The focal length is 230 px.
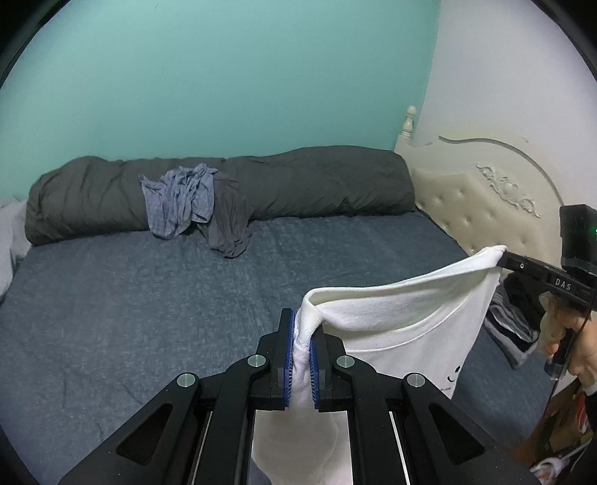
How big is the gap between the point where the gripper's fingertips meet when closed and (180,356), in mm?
421

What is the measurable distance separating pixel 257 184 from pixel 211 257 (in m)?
0.317

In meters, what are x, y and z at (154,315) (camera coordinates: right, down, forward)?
(-0.352, 0.147, 0.470)

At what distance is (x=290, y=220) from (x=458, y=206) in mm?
818

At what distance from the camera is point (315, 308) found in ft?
0.362

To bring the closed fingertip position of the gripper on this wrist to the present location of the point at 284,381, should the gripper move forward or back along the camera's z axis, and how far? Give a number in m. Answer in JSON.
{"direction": "back", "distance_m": 0.051}

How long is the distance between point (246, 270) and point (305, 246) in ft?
0.766

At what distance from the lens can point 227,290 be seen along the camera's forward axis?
586 mm

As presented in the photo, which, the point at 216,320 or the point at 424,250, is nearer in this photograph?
the point at 216,320

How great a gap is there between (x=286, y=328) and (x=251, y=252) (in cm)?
63.5

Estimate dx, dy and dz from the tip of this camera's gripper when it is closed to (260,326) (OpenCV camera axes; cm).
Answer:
(-8.9, 13.3, 39.2)

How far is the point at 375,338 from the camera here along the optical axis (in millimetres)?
131

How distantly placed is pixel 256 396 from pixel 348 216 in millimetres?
974

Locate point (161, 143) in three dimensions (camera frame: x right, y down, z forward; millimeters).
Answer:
(-593, -487, 783)

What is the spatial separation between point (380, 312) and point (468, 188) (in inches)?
42.80

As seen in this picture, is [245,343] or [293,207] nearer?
[245,343]

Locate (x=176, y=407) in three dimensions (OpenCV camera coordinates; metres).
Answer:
(-0.044, 0.055, 0.061)

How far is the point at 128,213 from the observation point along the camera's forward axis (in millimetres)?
607

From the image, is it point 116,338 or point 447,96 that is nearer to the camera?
point 116,338

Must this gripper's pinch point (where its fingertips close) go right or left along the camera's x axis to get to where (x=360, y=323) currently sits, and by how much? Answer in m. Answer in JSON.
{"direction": "right", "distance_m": 0.035}

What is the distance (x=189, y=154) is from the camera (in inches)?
34.20

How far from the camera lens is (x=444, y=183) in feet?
3.140

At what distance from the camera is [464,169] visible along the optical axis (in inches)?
32.74

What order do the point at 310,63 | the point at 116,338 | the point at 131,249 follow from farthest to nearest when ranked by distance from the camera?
the point at 310,63
the point at 131,249
the point at 116,338

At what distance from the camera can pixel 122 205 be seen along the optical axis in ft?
1.955

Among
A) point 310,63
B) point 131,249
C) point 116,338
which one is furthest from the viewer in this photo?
point 310,63

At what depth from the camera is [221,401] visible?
65 mm
